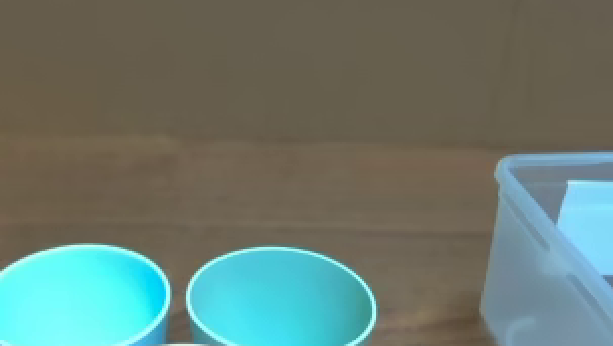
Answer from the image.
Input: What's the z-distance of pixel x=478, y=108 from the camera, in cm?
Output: 62.9 centimeters
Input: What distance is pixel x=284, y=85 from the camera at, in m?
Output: 0.601 meters
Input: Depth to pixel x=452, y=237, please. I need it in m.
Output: 0.491 meters
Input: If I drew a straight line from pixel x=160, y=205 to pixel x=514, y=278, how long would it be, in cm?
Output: 26.3 centimeters
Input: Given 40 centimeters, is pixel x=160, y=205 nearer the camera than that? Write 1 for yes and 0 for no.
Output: 0
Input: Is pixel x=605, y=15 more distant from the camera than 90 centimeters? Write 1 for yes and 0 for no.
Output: 0
